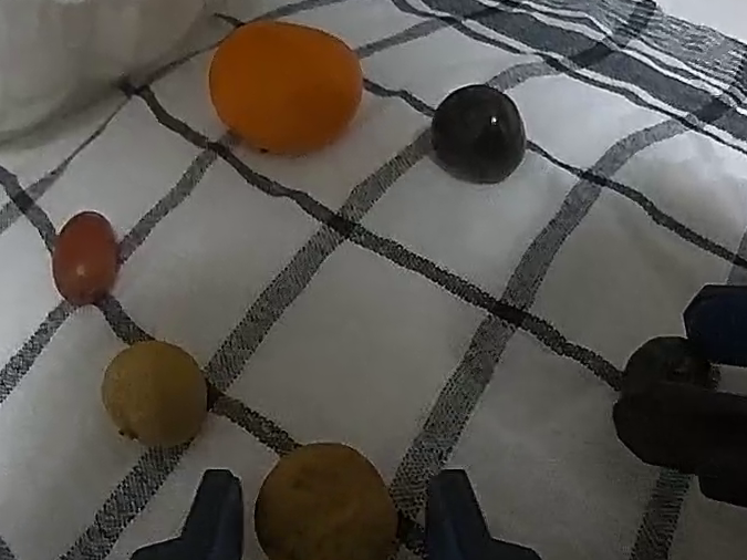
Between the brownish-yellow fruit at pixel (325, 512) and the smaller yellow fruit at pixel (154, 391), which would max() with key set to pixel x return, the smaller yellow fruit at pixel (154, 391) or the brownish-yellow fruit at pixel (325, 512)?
The brownish-yellow fruit.

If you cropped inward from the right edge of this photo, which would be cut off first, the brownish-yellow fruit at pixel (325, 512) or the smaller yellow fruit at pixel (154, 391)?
The brownish-yellow fruit.

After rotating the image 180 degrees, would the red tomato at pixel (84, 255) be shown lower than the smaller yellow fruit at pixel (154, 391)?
Yes.

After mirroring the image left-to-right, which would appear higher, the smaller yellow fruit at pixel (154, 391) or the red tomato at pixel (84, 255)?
The red tomato.

